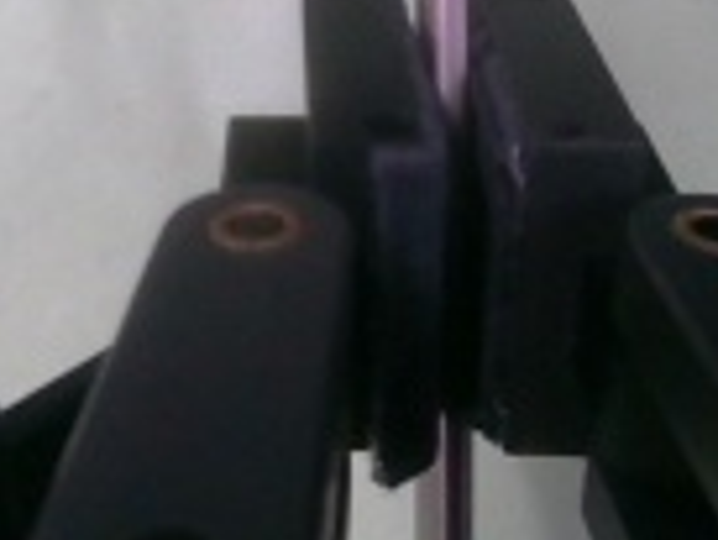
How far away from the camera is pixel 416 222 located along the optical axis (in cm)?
8.6

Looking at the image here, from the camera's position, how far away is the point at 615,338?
0.085m

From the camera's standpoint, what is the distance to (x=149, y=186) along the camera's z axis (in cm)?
15.8

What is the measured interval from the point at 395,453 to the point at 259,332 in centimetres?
2.7

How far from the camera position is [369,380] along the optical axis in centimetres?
9.0

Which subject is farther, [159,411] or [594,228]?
[594,228]

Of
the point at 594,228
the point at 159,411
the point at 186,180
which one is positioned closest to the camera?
the point at 159,411

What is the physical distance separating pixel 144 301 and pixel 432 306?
0.082ft

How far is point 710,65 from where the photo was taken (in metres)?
0.158

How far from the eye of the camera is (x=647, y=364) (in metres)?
0.077

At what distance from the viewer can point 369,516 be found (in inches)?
6.01

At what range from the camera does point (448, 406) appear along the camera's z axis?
0.096 metres

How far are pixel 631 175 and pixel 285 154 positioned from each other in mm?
29

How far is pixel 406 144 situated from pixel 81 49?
88mm

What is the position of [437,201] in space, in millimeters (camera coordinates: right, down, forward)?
(6, -5, 86)

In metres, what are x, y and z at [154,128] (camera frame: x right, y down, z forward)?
(-0.029, -0.020, 0.158)

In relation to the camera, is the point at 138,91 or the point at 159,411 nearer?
the point at 159,411

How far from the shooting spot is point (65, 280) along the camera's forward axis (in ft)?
0.515

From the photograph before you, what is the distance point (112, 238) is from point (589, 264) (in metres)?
0.087

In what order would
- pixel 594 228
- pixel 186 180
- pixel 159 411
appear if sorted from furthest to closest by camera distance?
pixel 186 180 → pixel 594 228 → pixel 159 411

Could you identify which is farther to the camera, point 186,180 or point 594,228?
point 186,180

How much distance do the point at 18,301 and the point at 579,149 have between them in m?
0.097

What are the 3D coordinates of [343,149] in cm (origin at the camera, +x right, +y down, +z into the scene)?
(-0.1, -0.9, 8.7)
